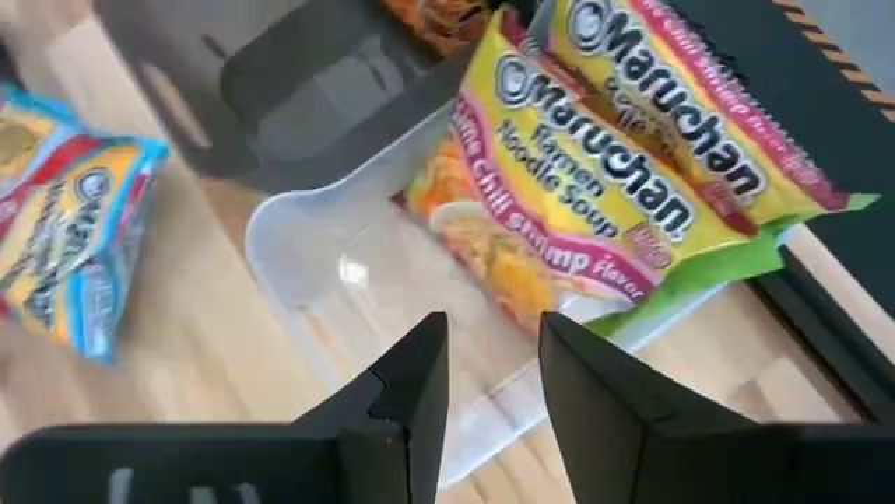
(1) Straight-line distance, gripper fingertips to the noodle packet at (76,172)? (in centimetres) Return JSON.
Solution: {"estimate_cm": 27.3}
